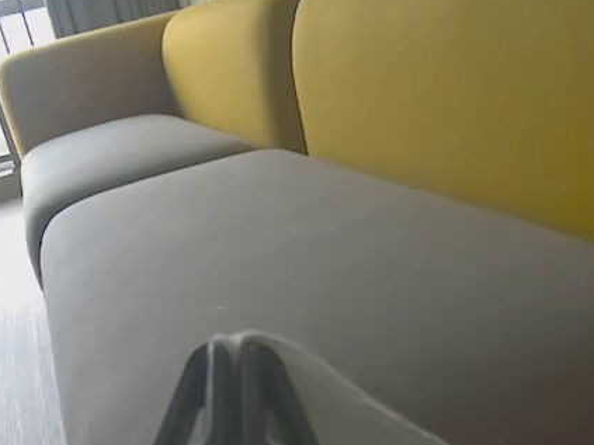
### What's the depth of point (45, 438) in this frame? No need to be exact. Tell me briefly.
Roughly 1.2m.

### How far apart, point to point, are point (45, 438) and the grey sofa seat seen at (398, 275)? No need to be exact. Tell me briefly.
Best guess: 0.9m.

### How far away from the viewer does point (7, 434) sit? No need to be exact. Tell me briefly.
1.3m.

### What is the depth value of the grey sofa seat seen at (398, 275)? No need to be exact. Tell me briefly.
Estimated at 0.7m.

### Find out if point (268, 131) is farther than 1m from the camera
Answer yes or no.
yes

